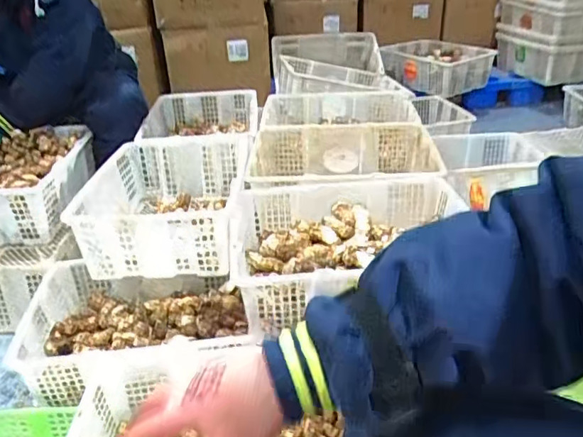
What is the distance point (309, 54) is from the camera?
5.701 ft

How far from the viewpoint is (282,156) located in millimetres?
1402

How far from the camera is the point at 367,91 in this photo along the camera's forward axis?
63.98 inches

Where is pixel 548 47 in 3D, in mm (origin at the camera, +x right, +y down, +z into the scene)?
(1135, -757, 2286)

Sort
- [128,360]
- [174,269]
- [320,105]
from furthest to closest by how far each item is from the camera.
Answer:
[320,105], [174,269], [128,360]

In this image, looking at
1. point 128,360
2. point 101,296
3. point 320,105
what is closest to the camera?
point 128,360

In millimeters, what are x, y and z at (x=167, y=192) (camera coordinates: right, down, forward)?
(-324, -68, 1360)

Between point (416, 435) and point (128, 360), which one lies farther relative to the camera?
point (128, 360)

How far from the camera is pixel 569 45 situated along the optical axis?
7.511 ft

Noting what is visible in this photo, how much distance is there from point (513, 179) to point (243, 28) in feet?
3.04

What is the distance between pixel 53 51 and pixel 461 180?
1.12 meters

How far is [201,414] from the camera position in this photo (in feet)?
1.17

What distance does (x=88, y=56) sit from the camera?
1.39 m

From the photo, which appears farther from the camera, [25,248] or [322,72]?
[322,72]

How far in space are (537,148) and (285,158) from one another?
962mm

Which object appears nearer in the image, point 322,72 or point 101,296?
point 101,296

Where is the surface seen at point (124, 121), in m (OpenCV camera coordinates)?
(-0.454, -0.264, 1.409)

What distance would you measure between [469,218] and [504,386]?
0.12 m

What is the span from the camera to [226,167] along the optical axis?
135.6 cm

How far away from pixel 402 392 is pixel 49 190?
3.534 feet

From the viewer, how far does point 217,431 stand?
0.36m

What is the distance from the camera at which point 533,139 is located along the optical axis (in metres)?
1.75

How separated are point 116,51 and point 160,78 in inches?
12.91
